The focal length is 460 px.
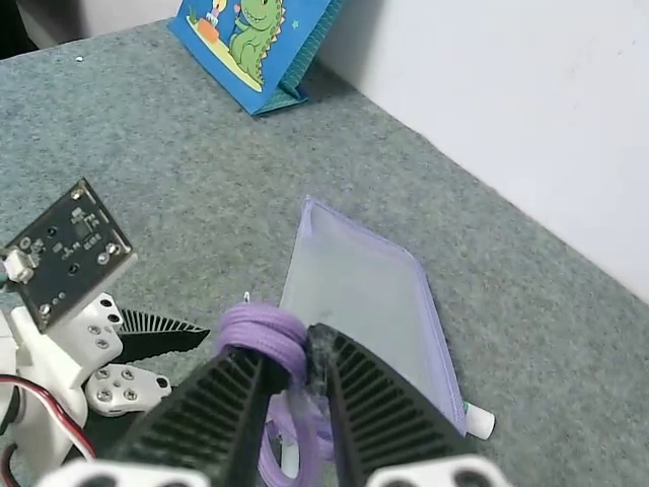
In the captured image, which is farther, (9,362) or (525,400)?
(525,400)

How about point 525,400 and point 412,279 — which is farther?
point 412,279

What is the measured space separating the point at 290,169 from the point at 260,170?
0.033 m

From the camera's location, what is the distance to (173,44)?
603 mm

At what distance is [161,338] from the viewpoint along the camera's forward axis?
24.6 centimetres

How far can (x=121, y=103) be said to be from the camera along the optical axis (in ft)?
1.689

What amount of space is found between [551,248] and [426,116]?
20.7 cm

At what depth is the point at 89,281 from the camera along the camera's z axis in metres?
0.155

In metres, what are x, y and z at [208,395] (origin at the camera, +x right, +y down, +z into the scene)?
(-0.026, 0.031, 0.094)

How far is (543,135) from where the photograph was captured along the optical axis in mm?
458

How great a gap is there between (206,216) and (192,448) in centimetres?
37.2

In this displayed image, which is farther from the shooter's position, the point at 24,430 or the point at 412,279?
the point at 412,279

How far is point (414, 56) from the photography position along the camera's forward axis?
52.1 centimetres

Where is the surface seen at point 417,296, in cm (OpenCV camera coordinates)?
(7.5, 4.8, 41.4)

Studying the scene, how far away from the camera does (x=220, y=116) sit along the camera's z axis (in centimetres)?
52.8

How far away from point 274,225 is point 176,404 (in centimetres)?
35.7

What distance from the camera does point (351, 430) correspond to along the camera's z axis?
90 mm

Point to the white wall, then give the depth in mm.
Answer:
[507,101], 468 mm
